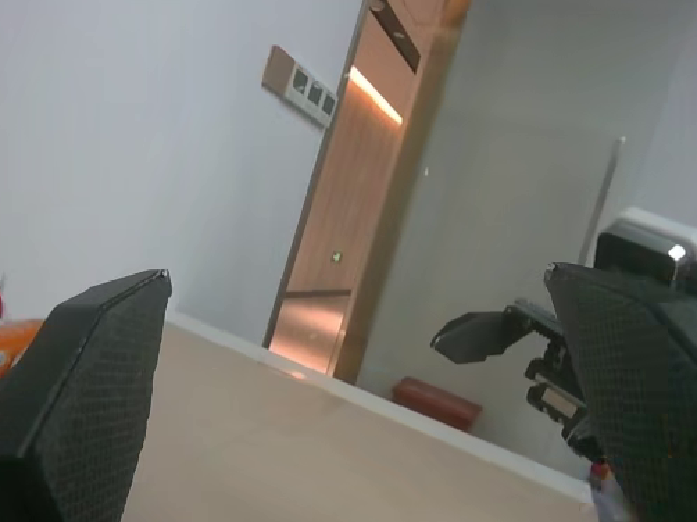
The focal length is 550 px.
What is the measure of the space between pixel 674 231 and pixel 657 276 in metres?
0.023

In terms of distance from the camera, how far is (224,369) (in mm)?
796

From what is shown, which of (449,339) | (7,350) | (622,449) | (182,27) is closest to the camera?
(622,449)

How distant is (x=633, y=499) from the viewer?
0.258ft

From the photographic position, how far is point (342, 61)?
53.00 inches

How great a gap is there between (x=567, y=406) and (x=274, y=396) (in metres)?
0.547

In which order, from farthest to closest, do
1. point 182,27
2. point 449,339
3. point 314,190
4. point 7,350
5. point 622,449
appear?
point 314,190 > point 182,27 > point 7,350 > point 449,339 > point 622,449

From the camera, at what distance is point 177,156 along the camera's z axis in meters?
0.904

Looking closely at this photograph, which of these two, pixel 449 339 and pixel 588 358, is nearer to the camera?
pixel 588 358

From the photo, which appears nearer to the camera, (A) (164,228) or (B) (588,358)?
(B) (588,358)

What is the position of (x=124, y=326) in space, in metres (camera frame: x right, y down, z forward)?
(-0.033, 0.010, 0.078)

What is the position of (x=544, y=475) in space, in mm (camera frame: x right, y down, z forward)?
(296, 326, 843)

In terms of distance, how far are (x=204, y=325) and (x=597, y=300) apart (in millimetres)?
958

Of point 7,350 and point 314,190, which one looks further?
point 314,190

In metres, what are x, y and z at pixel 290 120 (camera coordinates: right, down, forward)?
(-0.129, -0.312, 1.206)

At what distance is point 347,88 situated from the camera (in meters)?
1.453

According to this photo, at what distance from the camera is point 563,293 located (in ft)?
0.335

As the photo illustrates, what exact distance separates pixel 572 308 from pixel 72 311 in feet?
0.265

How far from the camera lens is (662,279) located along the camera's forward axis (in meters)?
0.264

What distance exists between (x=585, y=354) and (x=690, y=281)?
209 millimetres

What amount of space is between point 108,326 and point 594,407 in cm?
7.6

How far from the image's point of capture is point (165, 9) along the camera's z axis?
0.795 meters

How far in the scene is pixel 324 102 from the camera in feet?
4.313
